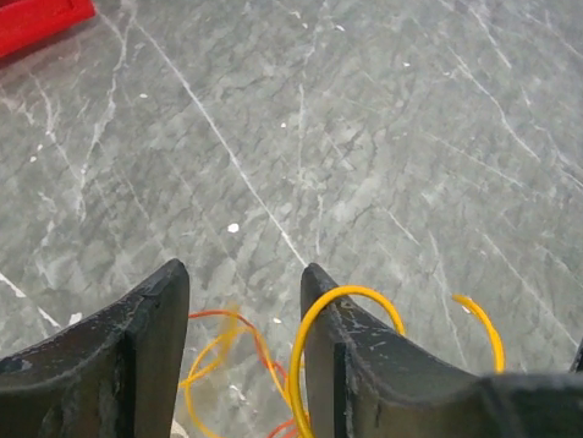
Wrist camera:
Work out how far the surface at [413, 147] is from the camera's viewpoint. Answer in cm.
41.0 centimetres

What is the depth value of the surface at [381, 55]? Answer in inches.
18.0 inches

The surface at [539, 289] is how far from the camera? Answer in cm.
36.4 centimetres

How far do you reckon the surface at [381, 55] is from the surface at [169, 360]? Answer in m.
0.397 metres

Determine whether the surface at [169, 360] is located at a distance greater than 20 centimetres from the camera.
no

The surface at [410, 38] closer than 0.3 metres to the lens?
no

